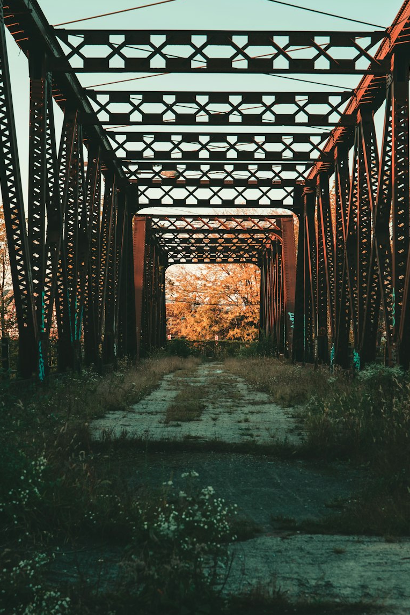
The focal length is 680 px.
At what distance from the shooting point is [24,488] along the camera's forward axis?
4.92 meters

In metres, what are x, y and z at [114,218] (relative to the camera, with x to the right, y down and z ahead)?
(-3.15, -3.09, 23.51)

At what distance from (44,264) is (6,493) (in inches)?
353

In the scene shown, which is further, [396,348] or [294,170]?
[294,170]

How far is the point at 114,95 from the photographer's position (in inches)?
656

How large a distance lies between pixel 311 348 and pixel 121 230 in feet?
29.8

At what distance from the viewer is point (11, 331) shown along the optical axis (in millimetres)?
43654

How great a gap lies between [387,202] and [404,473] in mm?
9251

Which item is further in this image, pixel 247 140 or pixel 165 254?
pixel 165 254

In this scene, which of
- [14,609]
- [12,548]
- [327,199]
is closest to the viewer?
[14,609]

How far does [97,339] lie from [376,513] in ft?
50.1

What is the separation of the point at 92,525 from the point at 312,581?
5.54 ft

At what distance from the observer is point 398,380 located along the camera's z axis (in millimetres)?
11293

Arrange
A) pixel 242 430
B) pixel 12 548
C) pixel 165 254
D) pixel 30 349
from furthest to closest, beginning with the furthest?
pixel 165 254 > pixel 30 349 > pixel 242 430 > pixel 12 548

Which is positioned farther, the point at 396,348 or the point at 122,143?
the point at 122,143

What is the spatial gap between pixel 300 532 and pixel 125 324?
77.1 ft

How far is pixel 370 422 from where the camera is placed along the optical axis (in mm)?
8738

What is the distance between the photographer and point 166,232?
35026 mm

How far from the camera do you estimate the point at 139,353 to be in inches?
1264

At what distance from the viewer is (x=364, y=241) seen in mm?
16646

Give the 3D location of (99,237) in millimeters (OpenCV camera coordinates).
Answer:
(-3162, -2103, 20388)

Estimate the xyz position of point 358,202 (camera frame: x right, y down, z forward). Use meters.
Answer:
(3.79, -2.60, 16.71)

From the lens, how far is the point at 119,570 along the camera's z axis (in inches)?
158
